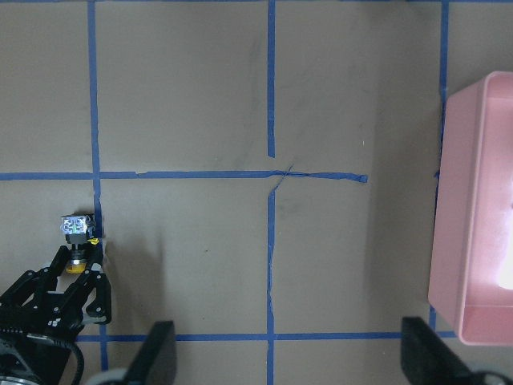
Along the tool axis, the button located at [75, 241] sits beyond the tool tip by 33 centimeters.
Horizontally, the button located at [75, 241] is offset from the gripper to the left.
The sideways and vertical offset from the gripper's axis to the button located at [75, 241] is 26 centimeters to the left and 4 centimeters down.
